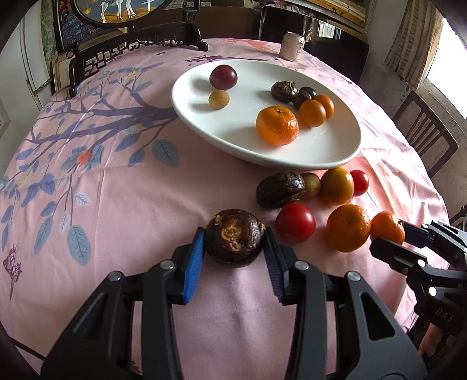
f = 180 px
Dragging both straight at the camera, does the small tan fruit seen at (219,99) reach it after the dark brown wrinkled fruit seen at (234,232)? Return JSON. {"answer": "yes"}
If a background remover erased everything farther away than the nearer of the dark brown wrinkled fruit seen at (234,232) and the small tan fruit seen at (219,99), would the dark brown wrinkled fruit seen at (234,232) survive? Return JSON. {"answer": "yes"}
